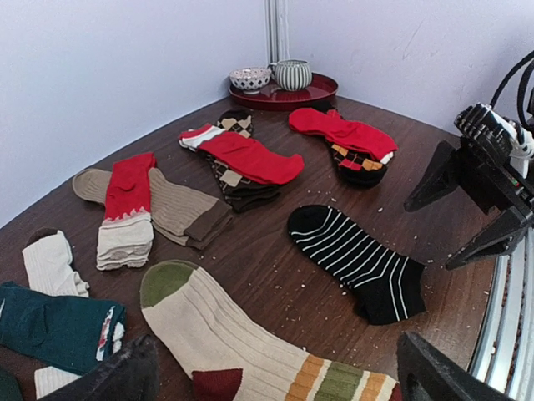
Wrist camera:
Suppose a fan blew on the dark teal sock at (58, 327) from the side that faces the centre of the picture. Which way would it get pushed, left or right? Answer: Left
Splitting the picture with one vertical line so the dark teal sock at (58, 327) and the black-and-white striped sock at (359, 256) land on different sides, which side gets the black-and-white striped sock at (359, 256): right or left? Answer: Right
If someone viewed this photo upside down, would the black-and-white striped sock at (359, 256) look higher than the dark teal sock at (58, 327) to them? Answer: No
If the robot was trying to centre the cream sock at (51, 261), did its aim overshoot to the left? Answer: No
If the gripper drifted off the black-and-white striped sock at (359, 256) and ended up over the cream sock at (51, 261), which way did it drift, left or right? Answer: Left
